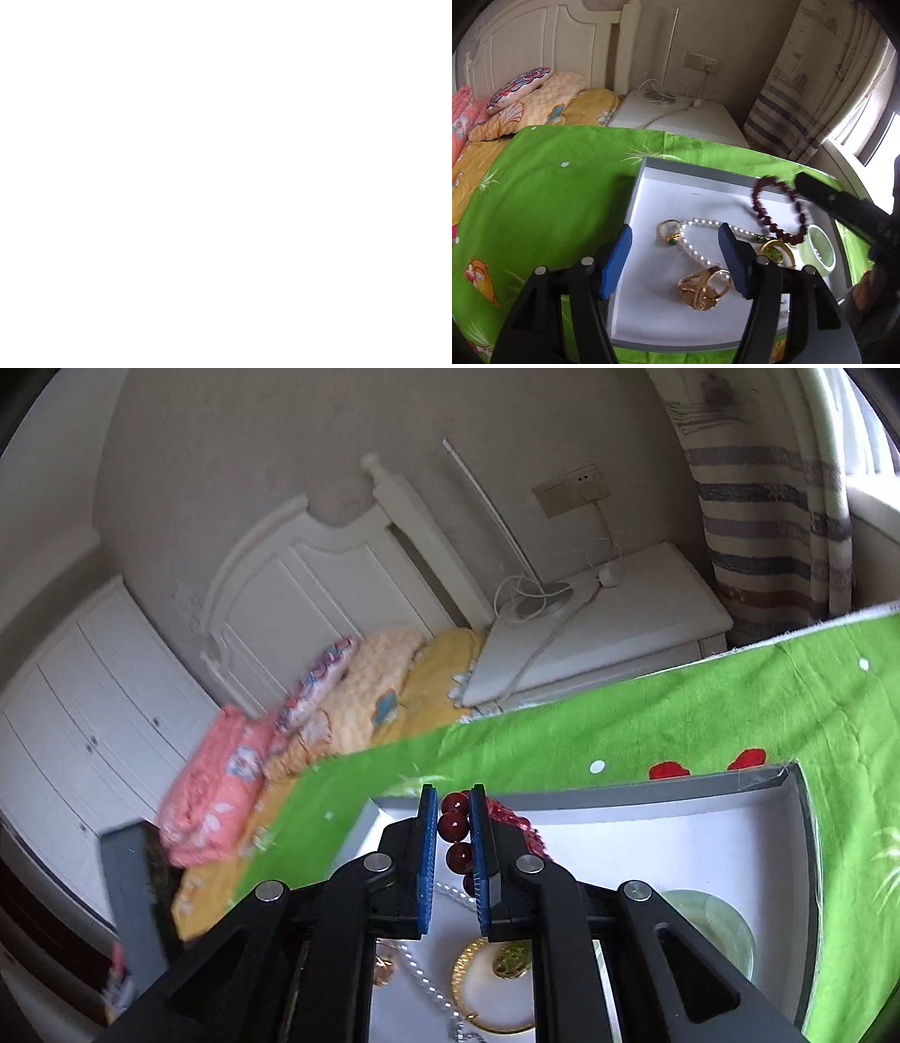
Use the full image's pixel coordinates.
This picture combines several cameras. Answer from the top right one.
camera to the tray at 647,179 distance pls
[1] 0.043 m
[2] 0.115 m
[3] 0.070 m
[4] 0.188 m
[4]
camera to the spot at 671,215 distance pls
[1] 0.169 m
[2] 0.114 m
[1]
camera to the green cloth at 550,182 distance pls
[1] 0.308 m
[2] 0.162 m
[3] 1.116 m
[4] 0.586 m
[2]
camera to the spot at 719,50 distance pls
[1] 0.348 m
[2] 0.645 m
[2]
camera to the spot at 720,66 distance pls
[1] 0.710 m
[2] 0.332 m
[1]
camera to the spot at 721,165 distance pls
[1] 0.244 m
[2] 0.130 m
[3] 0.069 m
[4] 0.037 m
[1]
